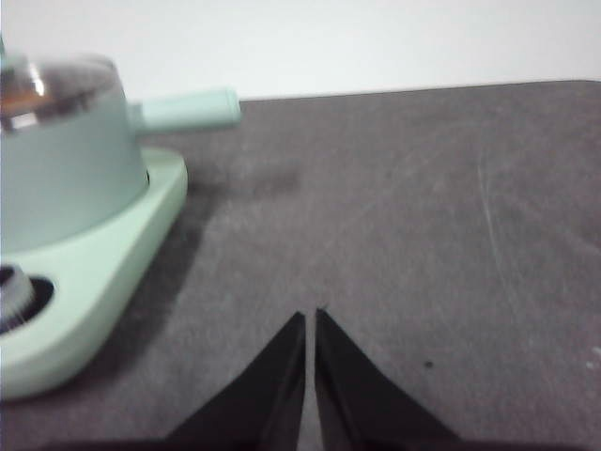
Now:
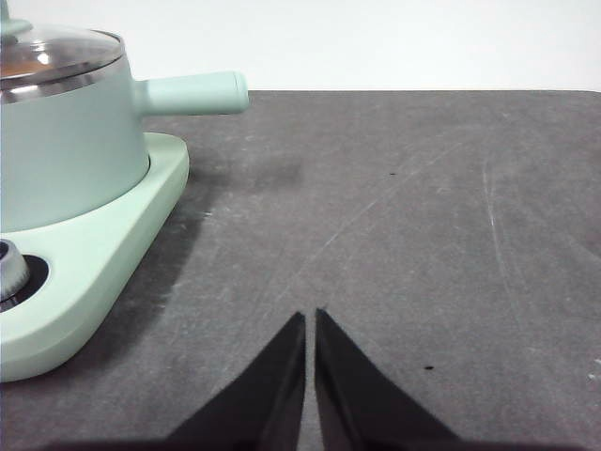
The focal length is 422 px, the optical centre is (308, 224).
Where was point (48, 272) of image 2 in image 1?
[53, 292]
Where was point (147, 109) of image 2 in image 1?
[143, 130]
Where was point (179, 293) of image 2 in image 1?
[183, 303]
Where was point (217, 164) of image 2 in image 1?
[216, 175]
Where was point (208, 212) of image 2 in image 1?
[209, 223]
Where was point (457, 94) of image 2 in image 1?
[451, 91]
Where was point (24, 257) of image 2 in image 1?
[30, 279]
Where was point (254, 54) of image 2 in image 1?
[247, 64]
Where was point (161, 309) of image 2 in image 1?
[166, 320]
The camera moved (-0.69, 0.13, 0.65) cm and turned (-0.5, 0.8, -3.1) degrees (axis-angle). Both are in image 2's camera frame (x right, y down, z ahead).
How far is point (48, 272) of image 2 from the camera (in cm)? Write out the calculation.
In image 1: (53, 292)
Lens distortion: small
Without the rotation = (53, 292) rotated by (0.5, -0.8, 3.1) degrees = (42, 275)
Shift in x = 42 - 48 = -6 px, too small to triangulate
Depth by eye ≈ 23.5 cm
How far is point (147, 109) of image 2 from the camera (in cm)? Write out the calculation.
In image 1: (143, 130)
Lens distortion: small
Without the rotation = (143, 130) rotated by (0.5, -0.8, 3.1) degrees = (141, 117)
Shift in y = 117 - 109 = 8 px, too small to triangulate
Depth by eye ≈ 31.2 cm
